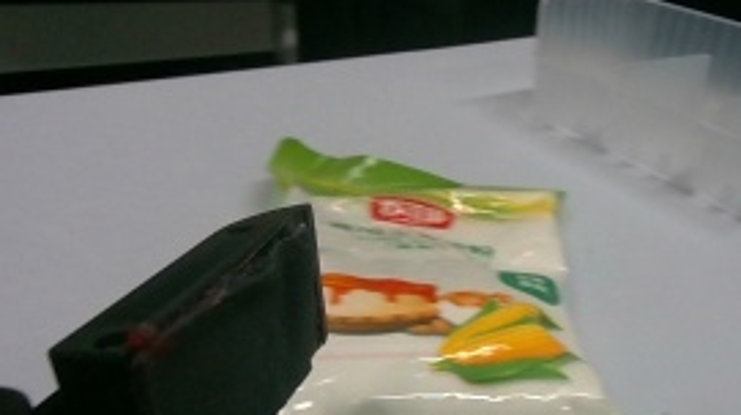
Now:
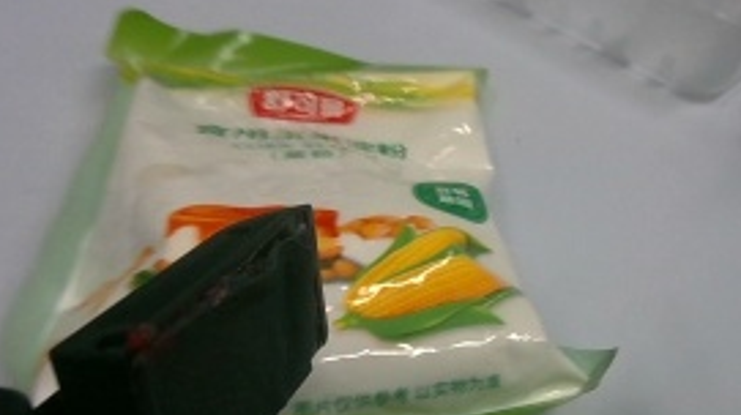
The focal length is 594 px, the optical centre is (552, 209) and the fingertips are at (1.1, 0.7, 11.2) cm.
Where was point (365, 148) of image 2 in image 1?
[459, 247]
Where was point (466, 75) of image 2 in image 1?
[546, 194]
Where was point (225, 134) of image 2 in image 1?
[350, 229]
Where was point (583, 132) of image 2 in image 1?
[650, 247]
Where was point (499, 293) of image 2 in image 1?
[564, 356]
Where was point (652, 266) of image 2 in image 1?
[711, 361]
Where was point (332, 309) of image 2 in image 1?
[428, 355]
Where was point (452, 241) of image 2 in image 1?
[527, 313]
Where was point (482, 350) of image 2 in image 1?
[549, 402]
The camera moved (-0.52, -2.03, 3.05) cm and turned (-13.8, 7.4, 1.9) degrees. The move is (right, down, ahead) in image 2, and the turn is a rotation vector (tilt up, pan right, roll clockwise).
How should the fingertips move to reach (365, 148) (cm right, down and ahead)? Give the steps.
Match in image 1: (459, 247)
Lens distortion: small
With the camera's turn undone = (459, 247) rotated by (13.8, -7.4, -1.9) degrees = (375, 106)
Shift in y = 106 - 148 = -42 px
Pixels from centre = 106 - 209 = -103 px
Depth = (focal length * move down - pixels from centre * move ahead) / shift = (594 * (-2.03) - (-103) * 3.05) / (-42) = (-1205.82 - (-314.15)) / (-42) = -891.67 / (-42) = 21.2 cm
Right of the camera = (x - centre x) * depth / focal length = (365 - 552) * 21.2 / 594 = -6.7 cm
Down from the camera = (y - centre y) * depth / focal length = (148 - 209) * 21.2 / 594 = -2.2 cm
From the fingertips = (right, down, depth) - fingertips = (-6.7, -2.2, 21.2) - (1.1, 0.7, 11.2) = (-7.8, -2.9, 10.0) cm
Is that point where the fingertips would close? no
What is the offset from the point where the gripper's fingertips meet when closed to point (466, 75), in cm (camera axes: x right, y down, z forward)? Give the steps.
Match in image 1: (546, 194)
Lens distortion: small
With the camera's turn undone = (546, 194) rotated by (13.8, -7.4, -1.9) degrees = (464, 48)
Shift in y = 48 - 75 = -27 px
Pixels from centre = 48 - 209 = -161 px
Depth = (focal length * move down - pixels from centre * move ahead) / shift = (594 * (-2.03) - (-161) * 3.05) / (-27) = (-1205.82 - (-491.05)) / (-27) = -714.77 / (-27) = 26.5 cm
Right of the camera = (x - centre x) * depth / focal length = (466 - 552) * 26.5 / 594 = -3.8 cm
Down from the camera = (y - centre y) * depth / focal length = (75 - 209) * 26.5 / 594 = -6.0 cm
From the fingertips = (right, down, depth) - fingertips = (-3.8, -6.0, 26.5) - (1.1, 0.7, 11.2) = (-4.9, -6.7, 15.3) cm
Is that point where the fingertips would close? no
